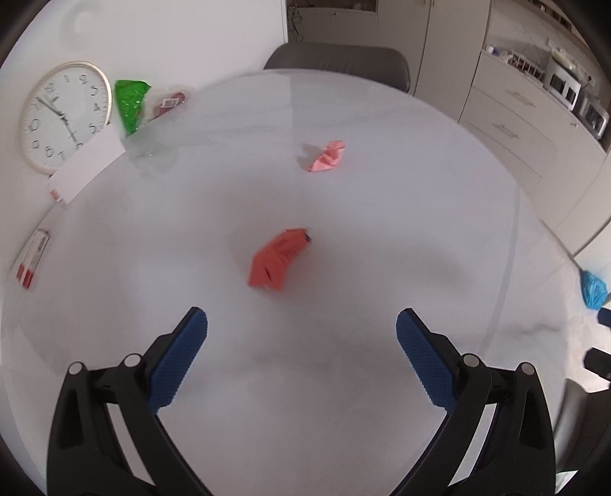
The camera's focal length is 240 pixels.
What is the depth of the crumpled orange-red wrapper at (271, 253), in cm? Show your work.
True span ~ 3.1 cm
Edges: (261, 247), (290, 265)
Apparent span = sqrt((290 - 261)**2 + (265 - 247)**2) = 34 px
Depth = focal length * true span / apparent span = 240 * 3.1 / 34 = 21.9 cm
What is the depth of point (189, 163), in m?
0.330
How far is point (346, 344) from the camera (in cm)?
19.2
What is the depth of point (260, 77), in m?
0.532
